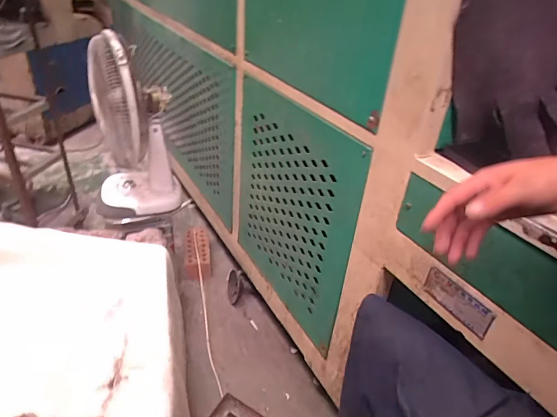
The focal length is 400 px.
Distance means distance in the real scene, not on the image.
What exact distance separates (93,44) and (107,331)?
0.820 m

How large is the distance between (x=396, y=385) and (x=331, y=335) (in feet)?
1.776

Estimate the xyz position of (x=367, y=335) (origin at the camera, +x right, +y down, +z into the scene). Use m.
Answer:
(0.135, 0.193, 0.609)

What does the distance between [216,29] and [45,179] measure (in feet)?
4.410

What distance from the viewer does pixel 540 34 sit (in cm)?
63.2

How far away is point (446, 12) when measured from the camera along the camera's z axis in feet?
2.091

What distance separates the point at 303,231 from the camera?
1.094 m

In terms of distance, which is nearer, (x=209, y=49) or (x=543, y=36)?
(x=543, y=36)

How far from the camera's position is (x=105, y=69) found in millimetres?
1111

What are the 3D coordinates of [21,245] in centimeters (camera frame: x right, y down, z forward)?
(-82.8, 12.0, 129.5)

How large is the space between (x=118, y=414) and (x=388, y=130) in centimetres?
78.5

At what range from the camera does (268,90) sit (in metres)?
1.063

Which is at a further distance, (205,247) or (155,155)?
(205,247)

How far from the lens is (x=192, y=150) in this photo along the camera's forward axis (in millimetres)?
1776

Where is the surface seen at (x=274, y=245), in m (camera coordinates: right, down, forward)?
(-0.014, 0.117, 1.280)

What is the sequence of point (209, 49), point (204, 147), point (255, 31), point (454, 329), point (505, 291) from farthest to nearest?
1. point (204, 147)
2. point (209, 49)
3. point (255, 31)
4. point (454, 329)
5. point (505, 291)

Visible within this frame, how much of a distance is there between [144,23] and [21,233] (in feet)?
4.057

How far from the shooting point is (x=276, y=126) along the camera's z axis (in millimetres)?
1091

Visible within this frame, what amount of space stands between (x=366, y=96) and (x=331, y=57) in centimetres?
30.6

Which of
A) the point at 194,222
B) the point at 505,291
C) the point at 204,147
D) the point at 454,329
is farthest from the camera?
the point at 194,222

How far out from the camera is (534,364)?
0.577m

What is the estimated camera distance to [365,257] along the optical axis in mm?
874

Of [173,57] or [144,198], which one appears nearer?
[144,198]
